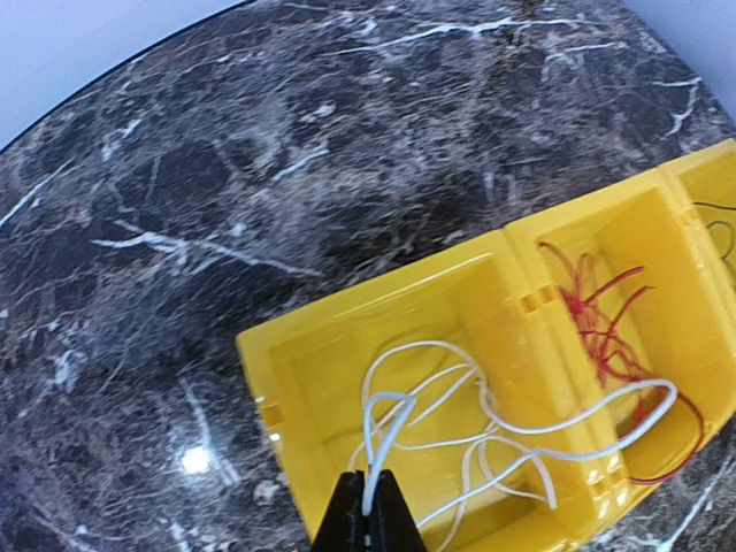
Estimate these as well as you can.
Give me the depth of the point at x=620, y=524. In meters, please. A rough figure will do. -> ~0.19 m
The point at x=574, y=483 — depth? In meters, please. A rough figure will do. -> ~0.14 m
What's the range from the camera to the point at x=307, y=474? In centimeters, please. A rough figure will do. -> ~13 cm
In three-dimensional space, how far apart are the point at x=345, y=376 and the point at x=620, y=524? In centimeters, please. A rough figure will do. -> ~22 cm
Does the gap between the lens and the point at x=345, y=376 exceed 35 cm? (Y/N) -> N
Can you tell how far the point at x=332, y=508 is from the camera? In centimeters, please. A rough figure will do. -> ~7 cm
